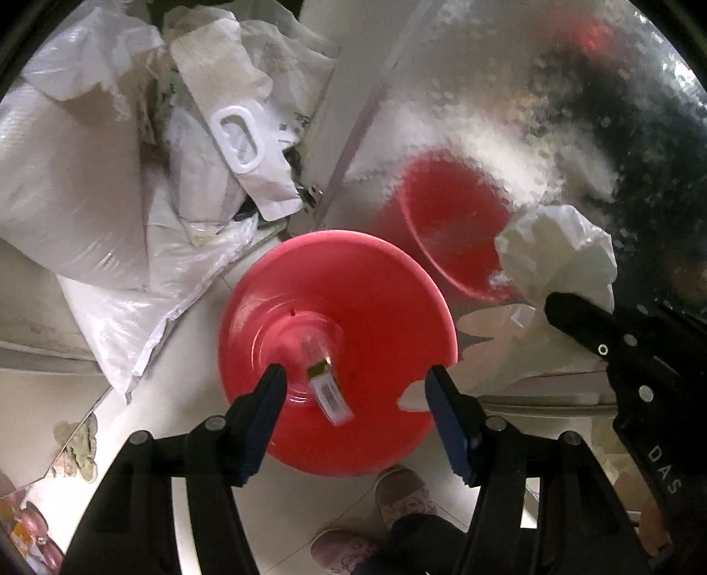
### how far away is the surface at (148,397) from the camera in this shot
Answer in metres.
0.314 metres

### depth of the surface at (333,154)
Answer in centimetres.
23.4 centimetres

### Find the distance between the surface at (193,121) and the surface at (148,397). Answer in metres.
0.380 metres

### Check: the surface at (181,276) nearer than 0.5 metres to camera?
yep

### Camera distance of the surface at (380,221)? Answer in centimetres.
26.5 centimetres

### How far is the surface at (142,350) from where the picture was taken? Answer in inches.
9.8 inches

